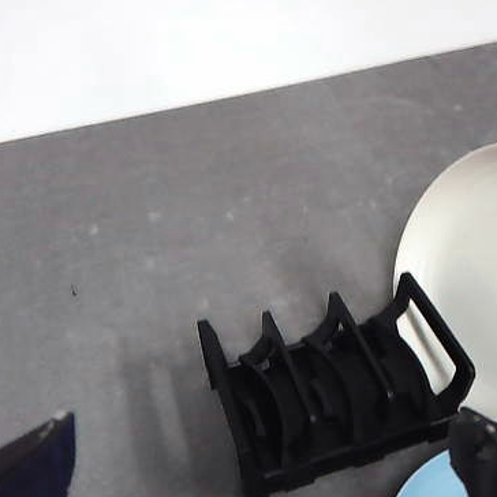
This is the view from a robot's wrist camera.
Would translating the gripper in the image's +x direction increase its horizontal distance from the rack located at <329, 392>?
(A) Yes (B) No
(B)
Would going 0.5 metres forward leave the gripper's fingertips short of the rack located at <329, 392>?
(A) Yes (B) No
(B)
